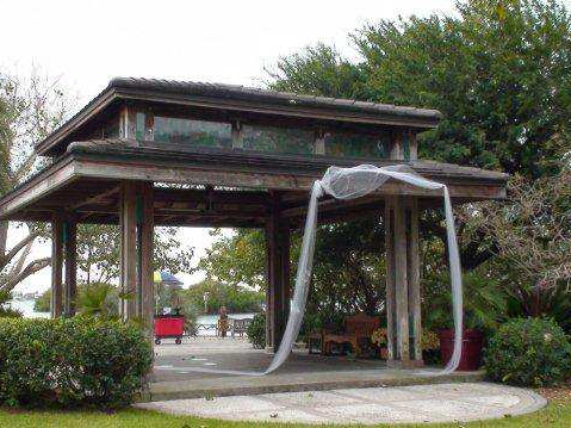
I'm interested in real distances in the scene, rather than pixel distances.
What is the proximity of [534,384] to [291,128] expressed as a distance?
219 inches

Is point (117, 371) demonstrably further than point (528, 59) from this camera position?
No

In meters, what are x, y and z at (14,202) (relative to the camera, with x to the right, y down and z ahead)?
(-4.59, -0.20, 12.18)

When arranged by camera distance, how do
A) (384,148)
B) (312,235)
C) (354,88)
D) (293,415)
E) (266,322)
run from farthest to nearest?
(354,88) > (266,322) > (384,148) > (312,235) > (293,415)

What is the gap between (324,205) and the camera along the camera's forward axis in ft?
47.0

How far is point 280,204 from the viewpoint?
15.6 metres

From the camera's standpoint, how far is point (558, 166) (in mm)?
15849

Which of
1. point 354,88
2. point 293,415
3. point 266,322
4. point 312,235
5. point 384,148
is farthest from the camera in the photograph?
point 354,88

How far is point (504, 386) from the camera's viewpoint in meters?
11.2

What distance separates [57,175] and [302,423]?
4663 mm

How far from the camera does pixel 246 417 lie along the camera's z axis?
8257mm

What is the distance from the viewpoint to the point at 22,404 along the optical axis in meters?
8.63

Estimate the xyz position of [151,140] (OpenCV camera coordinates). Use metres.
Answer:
(-1.98, -1.10, 10.72)

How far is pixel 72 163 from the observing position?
29.9ft

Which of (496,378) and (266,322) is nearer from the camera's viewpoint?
(496,378)

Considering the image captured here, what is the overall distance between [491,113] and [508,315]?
5302 mm

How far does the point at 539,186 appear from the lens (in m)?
15.3

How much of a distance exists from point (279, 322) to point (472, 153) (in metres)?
5.90

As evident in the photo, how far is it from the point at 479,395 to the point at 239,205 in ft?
22.3

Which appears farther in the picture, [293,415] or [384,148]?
[384,148]

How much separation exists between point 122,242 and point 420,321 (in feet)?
17.0

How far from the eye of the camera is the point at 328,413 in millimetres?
8752

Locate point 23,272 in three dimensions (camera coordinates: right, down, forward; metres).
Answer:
(-9.65, 2.15, 26.43)
